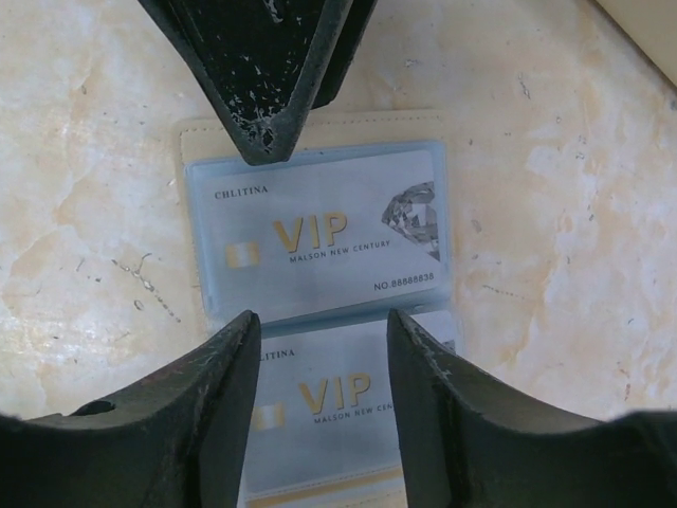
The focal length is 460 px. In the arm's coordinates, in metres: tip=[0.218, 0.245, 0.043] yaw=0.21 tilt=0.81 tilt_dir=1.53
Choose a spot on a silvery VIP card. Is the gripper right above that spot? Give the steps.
Silvery VIP card: pixel (321, 228)
Where the gripper would land: (309, 307)
Offset right in the picture ≈ 0.003 m
Offset up in the picture ≈ 0.030 m
Picture right, in the arm's axes = (cos(yaw), sin(yaw)) = (cos(0.21), sin(0.21)) = (0.978, 0.208)
Picture up, in the arm's axes = (-sin(yaw), cos(yaw)) = (-0.208, 0.978)
Move = offset right * picture right + offset up * picture up = 0.003 * (0.978, 0.208) + 0.030 * (-0.208, 0.978) = (-0.003, 0.030) m
Goal = tip + move = (0.218, 0.245) + (-0.003, 0.030) = (0.215, 0.275) m
Distance to move = sqrt((-0.003)^2 + 0.030^2) = 0.030 m
Lined up (within 0.02 m)? 0.030 >= 0.02, so no
